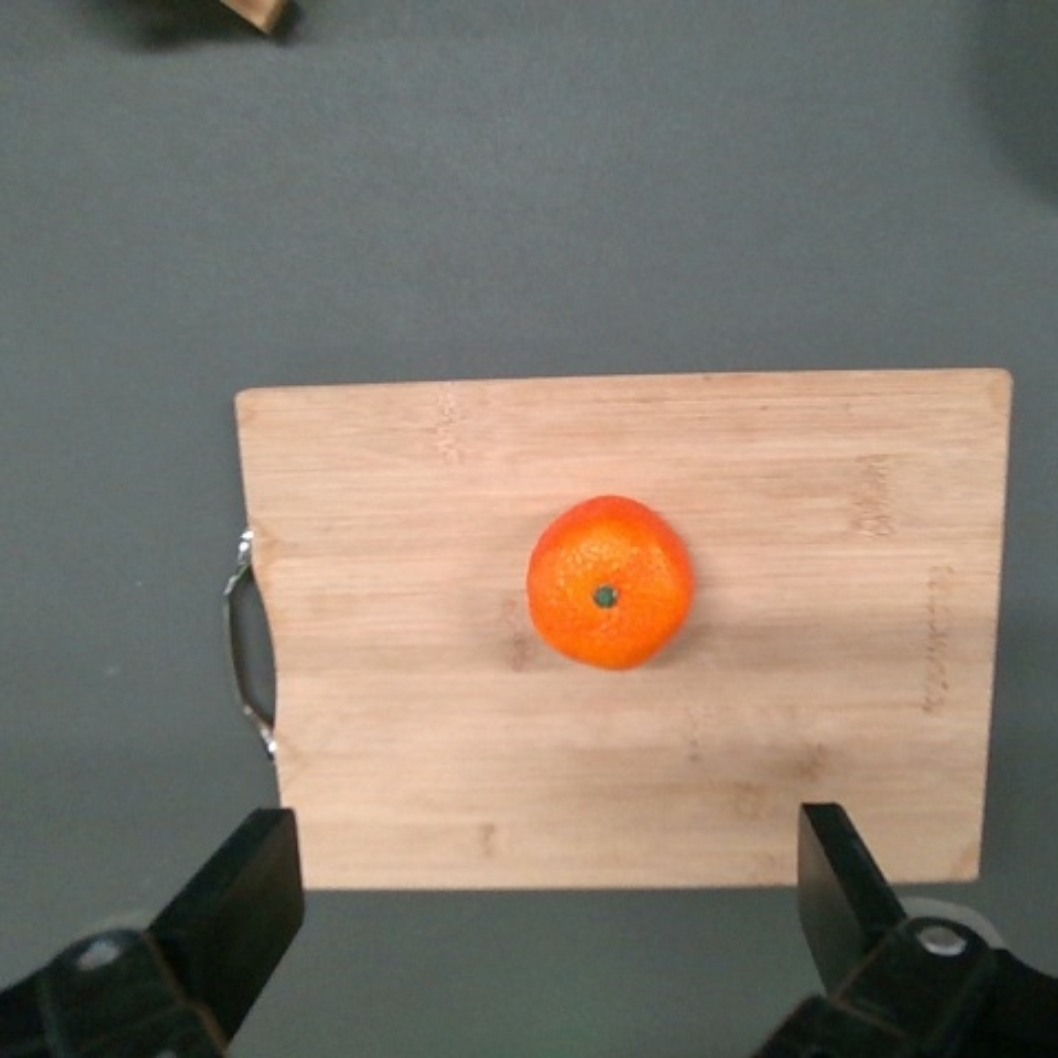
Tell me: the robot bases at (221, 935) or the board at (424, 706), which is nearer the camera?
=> The robot bases, I think.
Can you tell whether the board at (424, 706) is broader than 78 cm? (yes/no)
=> no
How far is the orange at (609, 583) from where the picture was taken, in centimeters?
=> Somewhere near 32.4 cm.
